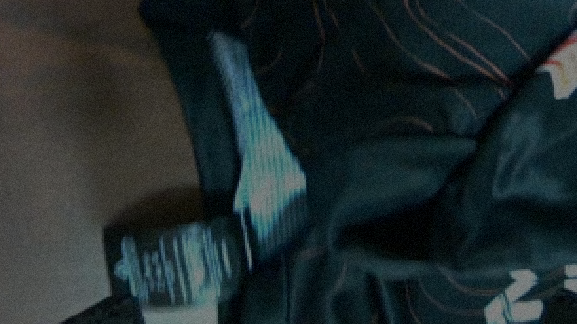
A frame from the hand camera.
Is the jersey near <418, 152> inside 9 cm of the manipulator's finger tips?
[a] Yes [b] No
a
